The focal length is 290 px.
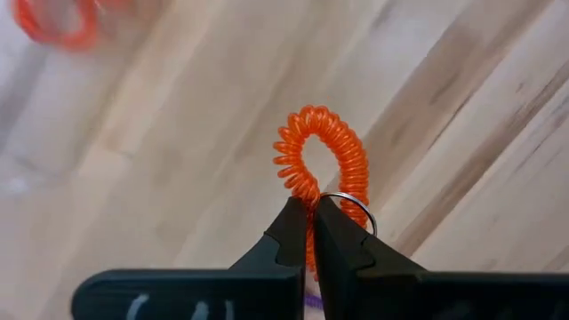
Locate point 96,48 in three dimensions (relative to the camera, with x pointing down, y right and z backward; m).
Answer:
(-0.082, -0.136, -0.204)

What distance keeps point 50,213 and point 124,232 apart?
6.2 cm

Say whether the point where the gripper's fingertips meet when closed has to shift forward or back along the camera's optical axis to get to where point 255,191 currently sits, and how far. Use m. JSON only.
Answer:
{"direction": "forward", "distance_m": 0.111}

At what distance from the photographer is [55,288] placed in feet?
0.794

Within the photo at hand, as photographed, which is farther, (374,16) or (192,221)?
(192,221)

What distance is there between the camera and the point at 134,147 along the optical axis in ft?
0.714

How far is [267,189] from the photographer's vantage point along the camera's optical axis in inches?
8.67

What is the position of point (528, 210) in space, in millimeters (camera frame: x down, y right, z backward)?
(36, 184, -217)

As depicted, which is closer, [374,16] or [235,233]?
[374,16]

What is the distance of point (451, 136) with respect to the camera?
0.208 metres

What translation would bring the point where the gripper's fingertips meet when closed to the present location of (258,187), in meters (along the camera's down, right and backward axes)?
(-0.001, -0.032, -0.111)

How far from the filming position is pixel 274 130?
212mm

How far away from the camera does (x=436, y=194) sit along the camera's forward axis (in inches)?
8.52

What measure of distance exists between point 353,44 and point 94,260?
0.868 ft

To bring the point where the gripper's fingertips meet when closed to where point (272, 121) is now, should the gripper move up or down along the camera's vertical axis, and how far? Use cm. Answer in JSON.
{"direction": "up", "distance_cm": 5.0}

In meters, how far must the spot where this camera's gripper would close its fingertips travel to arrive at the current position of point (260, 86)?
0.125

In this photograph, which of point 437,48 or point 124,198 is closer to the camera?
point 437,48

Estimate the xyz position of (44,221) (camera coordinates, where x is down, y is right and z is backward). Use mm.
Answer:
(48, -197, -231)

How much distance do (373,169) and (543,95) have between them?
0.128m

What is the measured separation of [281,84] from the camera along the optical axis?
206mm

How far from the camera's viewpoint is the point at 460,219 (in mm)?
220

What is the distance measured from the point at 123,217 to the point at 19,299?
124 millimetres

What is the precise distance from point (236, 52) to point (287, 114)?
0.185ft

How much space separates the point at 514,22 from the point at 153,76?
25.4cm

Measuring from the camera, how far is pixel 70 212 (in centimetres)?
22.9
